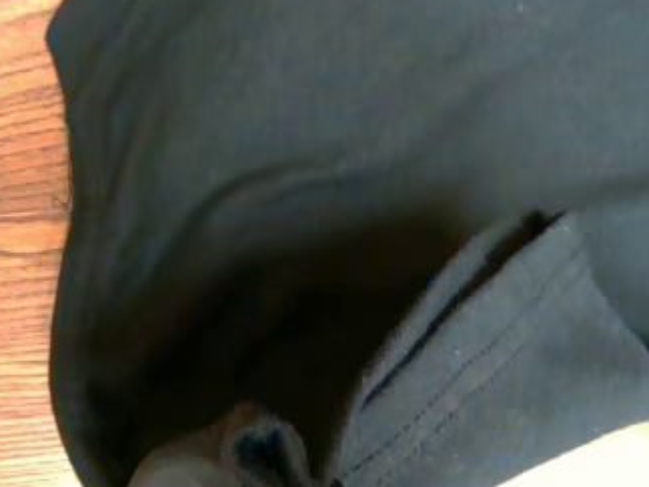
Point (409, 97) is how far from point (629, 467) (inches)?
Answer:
About 8.1 in.
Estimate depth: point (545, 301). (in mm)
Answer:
About 248 mm.
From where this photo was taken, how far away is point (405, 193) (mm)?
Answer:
About 247 mm.
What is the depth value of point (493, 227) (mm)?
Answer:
About 248 mm.
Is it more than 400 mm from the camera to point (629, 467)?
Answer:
No.
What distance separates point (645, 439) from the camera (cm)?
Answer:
About 30.2 cm.
